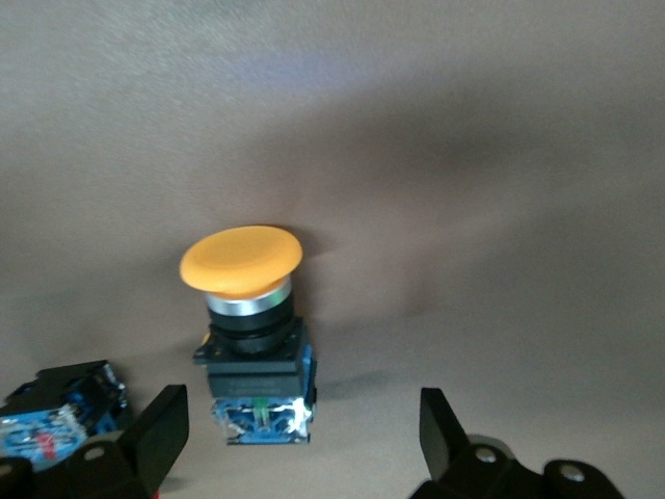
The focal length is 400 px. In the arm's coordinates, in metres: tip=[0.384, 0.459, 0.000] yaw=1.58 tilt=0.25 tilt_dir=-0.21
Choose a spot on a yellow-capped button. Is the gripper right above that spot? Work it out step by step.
Yellow-capped button: at (241, 262)
Spot straight below the gripper: (308, 397)
Gap right in the image ≈ -0.016 m
Gap up in the image ≈ 0.068 m
Image right, in the arm's axes = (cos(yaw), sin(yaw)) = (cos(1.58), sin(1.58)) = (-0.009, 1.000)
Image up, in the arm's axes = (-sin(yaw), cos(yaw)) = (-1.000, -0.009)
Move = gap right · image right + gap up · image up = -0.016 · (-0.009, 1.000) + 0.068 · (-1.000, -0.009) = (-0.068, -0.017) m
New position = tip + move = (0.384, 0.459) + (-0.068, -0.017) = (0.316, 0.442) m
Distance to move = √((-0.068)² + (-0.017)²) = 0.070 m
Lined up (within 0.02 m)? 0.070 ≥ 0.02, so no
